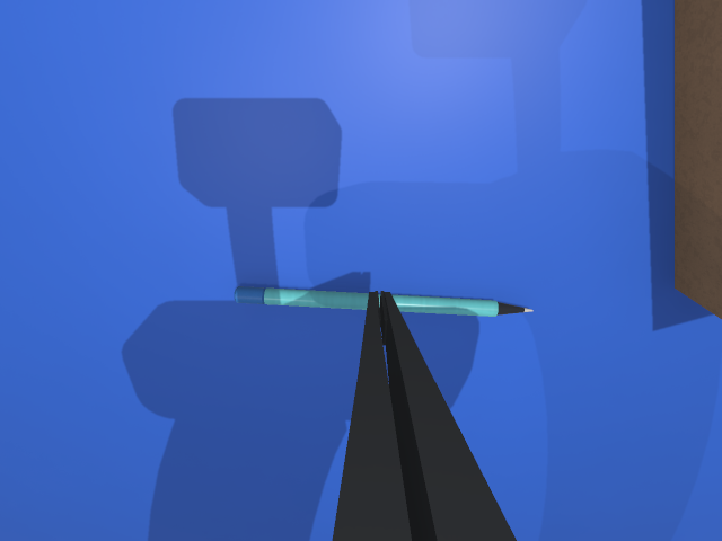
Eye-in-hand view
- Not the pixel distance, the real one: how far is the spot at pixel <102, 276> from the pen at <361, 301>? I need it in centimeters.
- roughly 12.4 centimeters
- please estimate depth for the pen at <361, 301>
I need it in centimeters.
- roughly 16.9 centimeters
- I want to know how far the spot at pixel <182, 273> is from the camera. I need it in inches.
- roughly 6.7 inches
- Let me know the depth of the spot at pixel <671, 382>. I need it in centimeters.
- roughly 20.1 centimeters
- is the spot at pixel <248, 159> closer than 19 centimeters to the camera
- yes
